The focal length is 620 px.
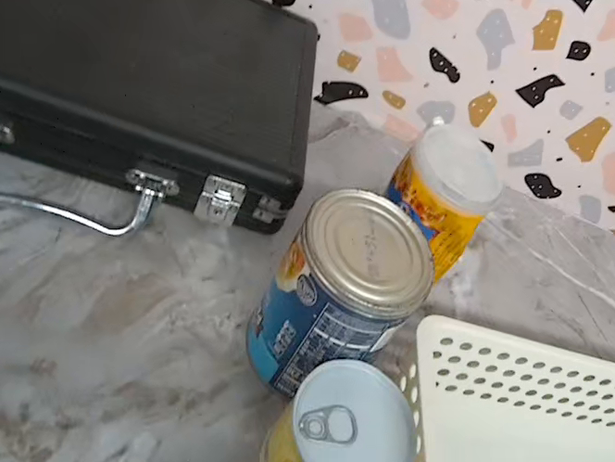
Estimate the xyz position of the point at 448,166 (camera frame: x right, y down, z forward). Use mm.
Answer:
(90, -37, 380)

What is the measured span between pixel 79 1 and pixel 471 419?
1.314 ft

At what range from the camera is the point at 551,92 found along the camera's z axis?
1.953 ft

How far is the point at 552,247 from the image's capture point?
0.610 metres

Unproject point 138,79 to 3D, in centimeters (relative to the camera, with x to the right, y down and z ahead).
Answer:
(-11.2, -9.8, 44.4)

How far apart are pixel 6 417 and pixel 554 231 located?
0.502 metres

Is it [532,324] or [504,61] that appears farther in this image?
[504,61]

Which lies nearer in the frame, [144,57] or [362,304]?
[362,304]

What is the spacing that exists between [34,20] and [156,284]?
0.184 metres

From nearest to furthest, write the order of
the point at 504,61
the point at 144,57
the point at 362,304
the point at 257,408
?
the point at 362,304 → the point at 257,408 → the point at 144,57 → the point at 504,61

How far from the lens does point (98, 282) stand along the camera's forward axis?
41.7cm

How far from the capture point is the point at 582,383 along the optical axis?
0.446m

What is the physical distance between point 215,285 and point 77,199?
0.106 metres

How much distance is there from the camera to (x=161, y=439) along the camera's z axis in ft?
1.224

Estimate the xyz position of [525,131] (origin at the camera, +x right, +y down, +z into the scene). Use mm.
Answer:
(233, -98, 631)

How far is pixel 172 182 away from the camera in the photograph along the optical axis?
439mm

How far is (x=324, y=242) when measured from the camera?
35.0 centimetres

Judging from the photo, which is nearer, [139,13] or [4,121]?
[4,121]

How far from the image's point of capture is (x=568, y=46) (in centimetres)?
56.0

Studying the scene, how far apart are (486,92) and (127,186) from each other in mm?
355

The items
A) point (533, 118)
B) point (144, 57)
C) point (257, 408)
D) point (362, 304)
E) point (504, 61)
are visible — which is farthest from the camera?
point (533, 118)

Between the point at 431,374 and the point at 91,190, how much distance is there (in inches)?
10.20

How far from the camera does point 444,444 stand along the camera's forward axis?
1.409 ft
